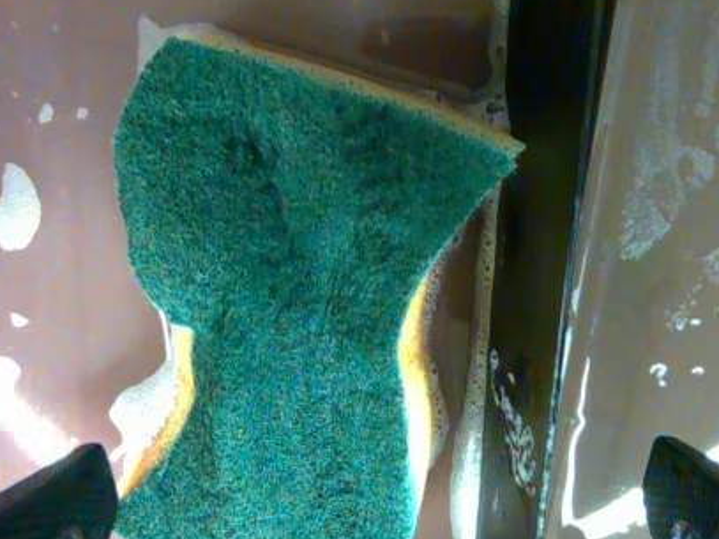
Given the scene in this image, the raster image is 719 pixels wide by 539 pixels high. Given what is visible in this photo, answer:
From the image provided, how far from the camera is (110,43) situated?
12.4 centimetres

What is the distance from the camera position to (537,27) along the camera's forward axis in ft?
0.361

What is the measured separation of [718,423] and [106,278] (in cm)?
16.0

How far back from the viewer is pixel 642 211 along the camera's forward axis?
12.8 cm

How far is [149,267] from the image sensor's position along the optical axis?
0.107 metres

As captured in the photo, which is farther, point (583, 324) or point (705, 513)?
point (583, 324)

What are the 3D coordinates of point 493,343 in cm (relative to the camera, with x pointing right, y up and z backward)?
(3.1, -1.7, -13.1)

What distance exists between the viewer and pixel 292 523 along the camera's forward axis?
0.395 feet

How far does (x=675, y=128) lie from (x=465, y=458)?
92mm

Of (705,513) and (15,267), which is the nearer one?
(705,513)

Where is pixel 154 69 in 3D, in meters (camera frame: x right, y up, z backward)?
(-0.035, 0.034, -0.099)

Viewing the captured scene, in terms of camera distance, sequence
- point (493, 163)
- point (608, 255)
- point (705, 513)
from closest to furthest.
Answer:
point (705, 513) < point (493, 163) < point (608, 255)

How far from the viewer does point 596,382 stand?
0.473 ft

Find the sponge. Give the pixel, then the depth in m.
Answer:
(302, 306), 0.107 m

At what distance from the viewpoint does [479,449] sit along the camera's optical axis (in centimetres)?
14.2

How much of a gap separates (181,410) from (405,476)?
1.85 inches

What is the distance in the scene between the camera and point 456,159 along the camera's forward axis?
98 mm

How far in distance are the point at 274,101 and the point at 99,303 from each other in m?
0.077
